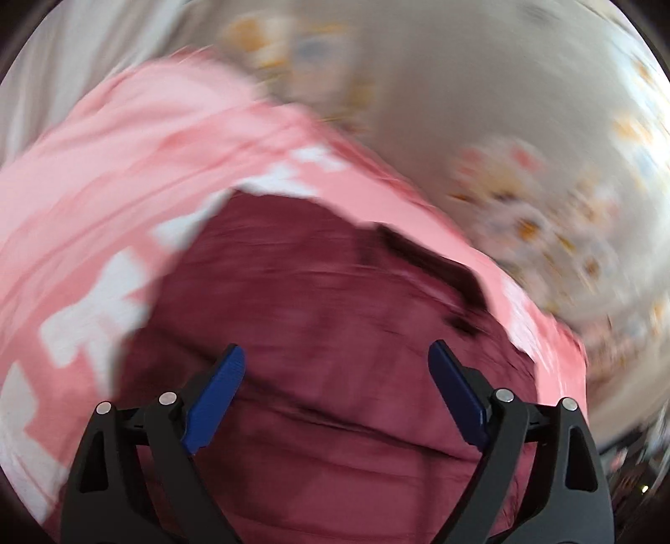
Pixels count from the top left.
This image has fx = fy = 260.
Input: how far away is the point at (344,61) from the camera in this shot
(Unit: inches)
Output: The point at (344,61) has a depth from the camera of 14.2 in.
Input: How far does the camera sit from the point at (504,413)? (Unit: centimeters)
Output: Along the camera's viewing axis, the point at (504,413) is 5.7 cm out.
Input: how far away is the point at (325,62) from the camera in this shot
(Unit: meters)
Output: From where the picture was taken, the point at (325,62) is about 0.373 m away.
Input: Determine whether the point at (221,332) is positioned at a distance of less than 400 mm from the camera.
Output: yes
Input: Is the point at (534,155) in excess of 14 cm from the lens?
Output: yes
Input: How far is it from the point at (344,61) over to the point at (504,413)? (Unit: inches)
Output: The vector from the point at (344,61) to the point at (504,413) has a length of 20.9 in.
